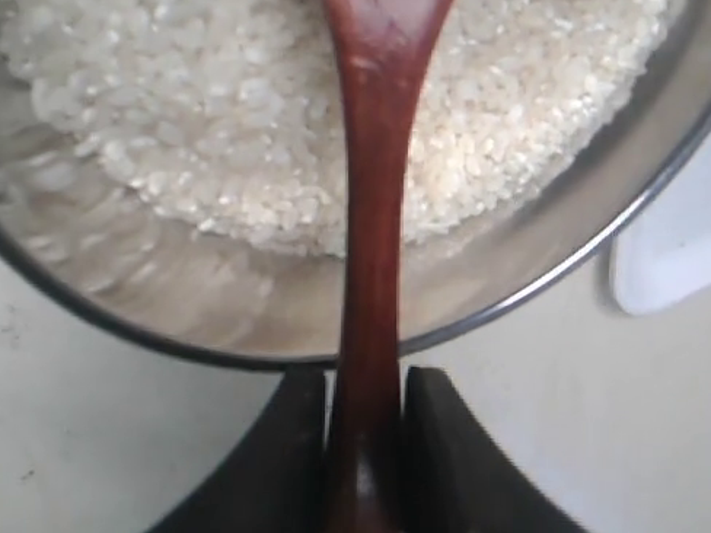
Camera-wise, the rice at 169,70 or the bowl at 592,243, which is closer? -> The rice.
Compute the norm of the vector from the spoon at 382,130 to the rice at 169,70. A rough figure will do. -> 0.04 metres.
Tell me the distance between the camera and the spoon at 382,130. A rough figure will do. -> 0.10 metres.
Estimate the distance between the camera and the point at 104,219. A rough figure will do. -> 0.13 metres.
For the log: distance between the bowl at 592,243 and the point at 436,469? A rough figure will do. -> 0.07 metres.
